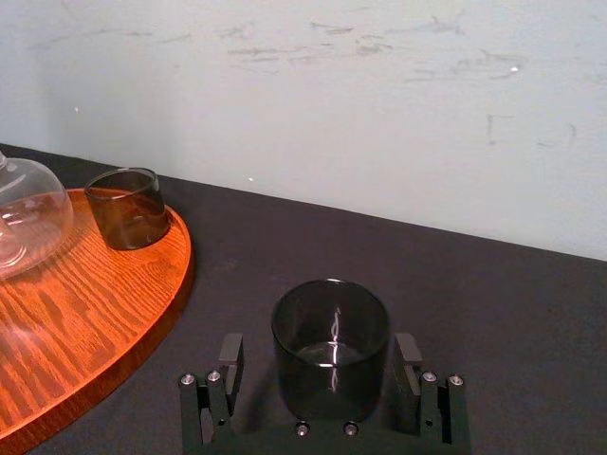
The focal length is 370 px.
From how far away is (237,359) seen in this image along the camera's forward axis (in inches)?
6.33

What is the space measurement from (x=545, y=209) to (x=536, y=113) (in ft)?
0.292

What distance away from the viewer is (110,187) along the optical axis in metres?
0.373

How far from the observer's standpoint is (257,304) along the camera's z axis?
0.299 meters

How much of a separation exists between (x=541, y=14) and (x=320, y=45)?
0.181 metres

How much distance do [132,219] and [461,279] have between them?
30.1 cm

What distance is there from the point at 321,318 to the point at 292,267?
0.101m

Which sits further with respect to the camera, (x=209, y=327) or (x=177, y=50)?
(x=177, y=50)

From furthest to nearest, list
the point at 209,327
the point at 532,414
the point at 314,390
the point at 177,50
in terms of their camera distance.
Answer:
1. the point at 177,50
2. the point at 209,327
3. the point at 532,414
4. the point at 314,390

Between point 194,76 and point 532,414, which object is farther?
point 194,76

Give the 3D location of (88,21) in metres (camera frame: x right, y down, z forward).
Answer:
(-0.270, -0.264, 0.460)

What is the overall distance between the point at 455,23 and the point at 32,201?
393mm

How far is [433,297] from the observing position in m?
0.301

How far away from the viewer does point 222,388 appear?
0.148m

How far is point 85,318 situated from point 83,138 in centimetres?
39.7

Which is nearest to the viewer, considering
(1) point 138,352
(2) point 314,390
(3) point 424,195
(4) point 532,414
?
(2) point 314,390

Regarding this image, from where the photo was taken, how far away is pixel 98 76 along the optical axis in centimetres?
49.8

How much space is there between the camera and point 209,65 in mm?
418

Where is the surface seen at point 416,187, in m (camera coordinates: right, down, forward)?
(0.114, -0.047, 0.383)

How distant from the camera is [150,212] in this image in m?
0.357

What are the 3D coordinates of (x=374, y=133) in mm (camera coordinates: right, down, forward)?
(69, -101, 375)

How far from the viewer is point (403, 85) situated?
342 millimetres
